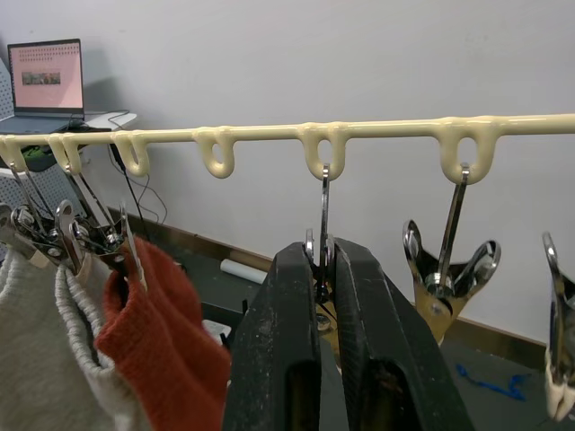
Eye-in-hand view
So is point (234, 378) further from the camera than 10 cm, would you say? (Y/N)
N
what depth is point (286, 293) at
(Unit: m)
0.07 m
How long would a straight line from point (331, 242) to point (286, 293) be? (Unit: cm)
3 cm
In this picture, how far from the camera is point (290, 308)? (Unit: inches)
3 in
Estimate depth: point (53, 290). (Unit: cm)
17 cm
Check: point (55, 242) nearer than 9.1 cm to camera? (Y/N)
N
